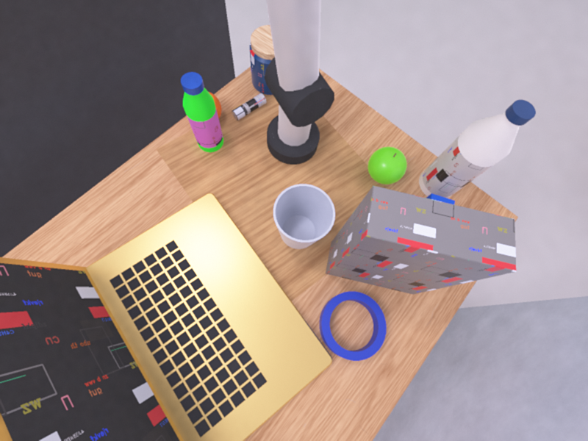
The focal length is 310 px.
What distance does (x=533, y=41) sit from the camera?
5.627 ft

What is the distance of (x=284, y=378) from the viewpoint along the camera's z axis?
0.447 meters

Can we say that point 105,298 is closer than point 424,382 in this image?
Yes

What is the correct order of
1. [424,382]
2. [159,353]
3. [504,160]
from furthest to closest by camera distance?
[504,160], [424,382], [159,353]

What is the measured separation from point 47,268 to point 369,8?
6.380 ft

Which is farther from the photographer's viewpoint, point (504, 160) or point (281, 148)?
point (504, 160)

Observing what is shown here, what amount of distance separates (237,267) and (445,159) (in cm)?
38.2

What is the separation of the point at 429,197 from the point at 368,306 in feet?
0.722

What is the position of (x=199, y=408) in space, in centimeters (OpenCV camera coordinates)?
(-13.2, 26.2, 42.7)

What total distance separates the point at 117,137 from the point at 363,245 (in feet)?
2.315

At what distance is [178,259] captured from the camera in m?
0.490

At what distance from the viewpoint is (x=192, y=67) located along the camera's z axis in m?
0.790

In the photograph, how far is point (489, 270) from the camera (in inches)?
12.28

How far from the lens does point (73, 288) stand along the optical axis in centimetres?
41.9

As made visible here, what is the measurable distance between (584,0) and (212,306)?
9.140ft

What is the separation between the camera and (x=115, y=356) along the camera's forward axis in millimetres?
404

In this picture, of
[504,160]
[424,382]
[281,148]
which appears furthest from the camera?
[504,160]

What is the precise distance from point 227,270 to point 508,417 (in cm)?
58.3

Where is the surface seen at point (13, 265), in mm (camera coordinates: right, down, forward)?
(-325, 52, 354)

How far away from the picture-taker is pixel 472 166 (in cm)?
46.1

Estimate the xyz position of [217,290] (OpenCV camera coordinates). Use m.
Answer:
(-0.119, 0.110, 0.480)

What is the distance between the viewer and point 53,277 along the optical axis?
39.8cm

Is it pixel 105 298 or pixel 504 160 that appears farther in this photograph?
pixel 504 160
